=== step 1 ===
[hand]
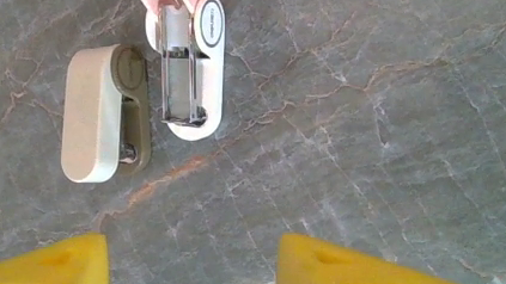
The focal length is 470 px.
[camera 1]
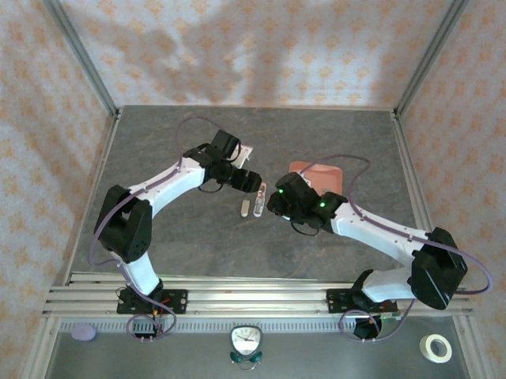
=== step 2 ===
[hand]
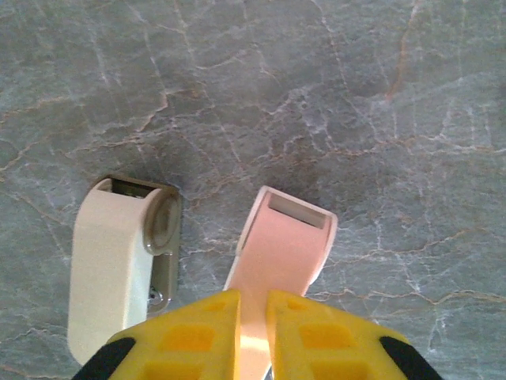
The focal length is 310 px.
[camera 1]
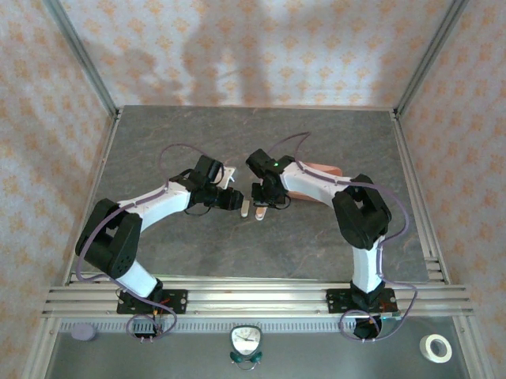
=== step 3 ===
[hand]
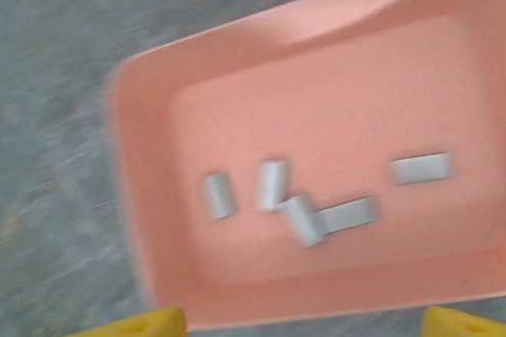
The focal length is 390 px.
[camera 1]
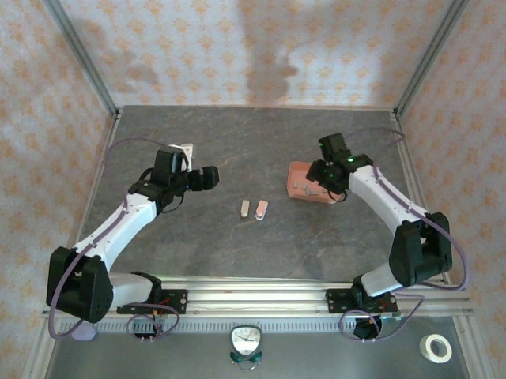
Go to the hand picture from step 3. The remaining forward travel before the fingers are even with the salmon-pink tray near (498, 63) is 102 mm.
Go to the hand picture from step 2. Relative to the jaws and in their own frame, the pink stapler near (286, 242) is 9 mm to the right, 18 mm up and 6 mm forward.
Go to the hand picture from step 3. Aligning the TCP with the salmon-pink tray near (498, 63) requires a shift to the right.
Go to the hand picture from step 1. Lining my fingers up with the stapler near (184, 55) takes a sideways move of 3 mm to the left.
